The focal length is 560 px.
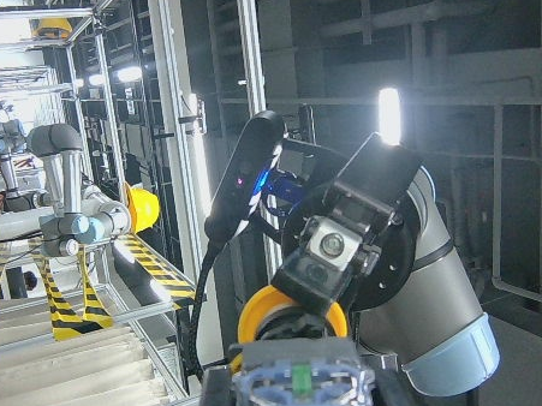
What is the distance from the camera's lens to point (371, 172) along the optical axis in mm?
234

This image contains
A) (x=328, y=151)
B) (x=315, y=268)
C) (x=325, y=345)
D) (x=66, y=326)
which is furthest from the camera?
(x=66, y=326)

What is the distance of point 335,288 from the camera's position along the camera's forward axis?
0.632 ft

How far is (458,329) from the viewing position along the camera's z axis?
42.3 centimetres

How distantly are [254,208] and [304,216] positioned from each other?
5.4 centimetres

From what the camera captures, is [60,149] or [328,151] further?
[60,149]

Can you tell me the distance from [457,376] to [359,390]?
1.061 feet

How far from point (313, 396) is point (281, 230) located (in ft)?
0.604

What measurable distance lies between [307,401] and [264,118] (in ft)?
0.735

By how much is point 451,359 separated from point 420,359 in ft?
0.075

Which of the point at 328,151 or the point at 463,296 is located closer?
the point at 328,151

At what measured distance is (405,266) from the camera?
0.306 metres

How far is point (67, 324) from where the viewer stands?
5.967 feet

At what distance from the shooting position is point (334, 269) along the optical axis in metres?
0.199

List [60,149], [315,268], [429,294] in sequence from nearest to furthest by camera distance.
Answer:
1. [315,268]
2. [429,294]
3. [60,149]

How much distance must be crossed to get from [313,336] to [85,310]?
6.154ft

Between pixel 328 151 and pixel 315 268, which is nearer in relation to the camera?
pixel 315 268

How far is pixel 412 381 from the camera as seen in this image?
1.457ft

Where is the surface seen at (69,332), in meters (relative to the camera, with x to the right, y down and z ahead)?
(-0.658, 0.421, 1.802)

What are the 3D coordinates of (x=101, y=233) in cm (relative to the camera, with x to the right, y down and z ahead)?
(-75.7, 13.7, 247.2)

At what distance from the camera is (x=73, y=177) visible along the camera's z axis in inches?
94.88

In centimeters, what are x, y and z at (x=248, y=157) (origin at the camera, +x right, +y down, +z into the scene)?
(-1.4, -2.7, 33.9)

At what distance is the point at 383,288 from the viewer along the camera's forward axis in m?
0.311
